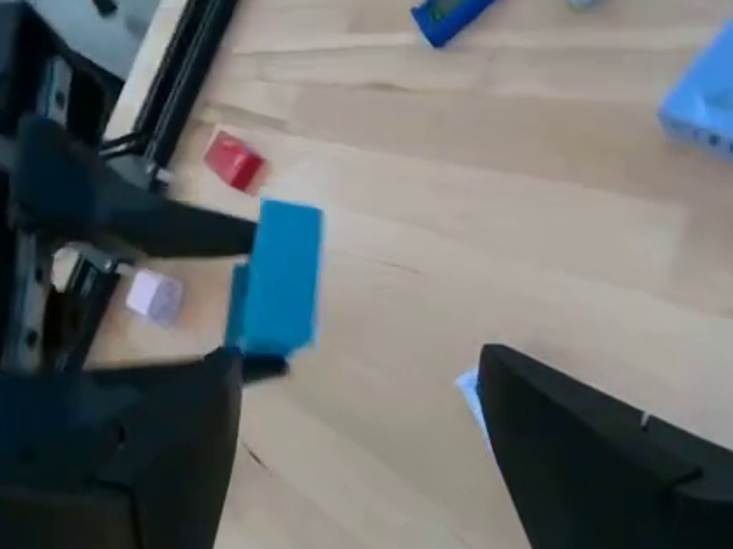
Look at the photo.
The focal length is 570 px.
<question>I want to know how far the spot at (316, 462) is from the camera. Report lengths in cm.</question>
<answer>37 centimeters</answer>
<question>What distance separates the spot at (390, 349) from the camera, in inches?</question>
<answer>14 inches</answer>
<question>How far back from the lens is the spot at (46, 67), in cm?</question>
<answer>18 centimeters</answer>
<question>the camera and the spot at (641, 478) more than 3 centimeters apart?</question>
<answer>yes</answer>
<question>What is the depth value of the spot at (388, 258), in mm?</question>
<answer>380 millimeters</answer>
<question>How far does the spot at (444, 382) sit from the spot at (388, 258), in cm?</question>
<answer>9 centimeters</answer>
